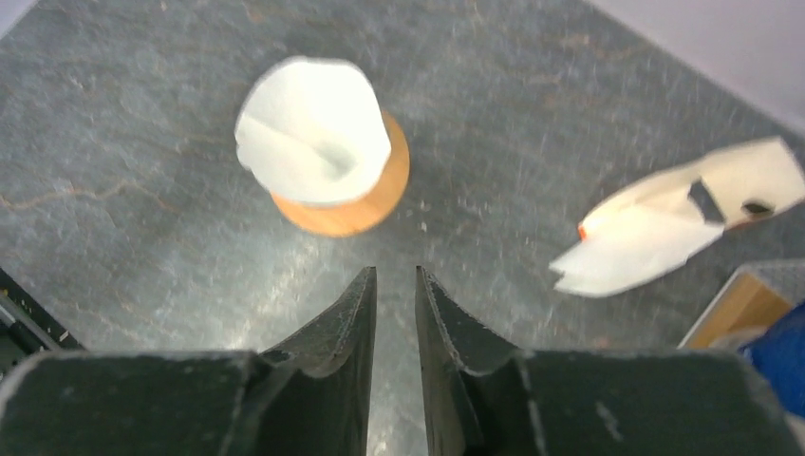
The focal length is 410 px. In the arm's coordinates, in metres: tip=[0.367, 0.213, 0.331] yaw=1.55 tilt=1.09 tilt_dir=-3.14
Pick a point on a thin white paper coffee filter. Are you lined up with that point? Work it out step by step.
Thin white paper coffee filter: at (314, 146)
Spot straight below the gripper: (410, 301)
Error right in the image ≈ -0.067 m
Error up in the image ≈ 0.111 m
Image right, in the arm's axes = (cos(yaw), sin(yaw)) = (cos(1.55), sin(1.55)) = (0.021, 1.000)
Image up, in the arm's axes = (-sin(yaw), cos(yaw)) = (-1.000, 0.021)
Move = error right * image right + error up * image up = -0.067 * (0.021, 1.000) + 0.111 * (-1.000, 0.021) = (-0.112, -0.065) m
Goal = tip + move = (0.367, 0.213) + (-0.112, -0.065) = (0.255, 0.148) m
Length of the move = sqrt((-0.112)^2 + (-0.065)^2) = 0.129 m
Lined up (within 0.02 m)? 0.129 >= 0.02, so no
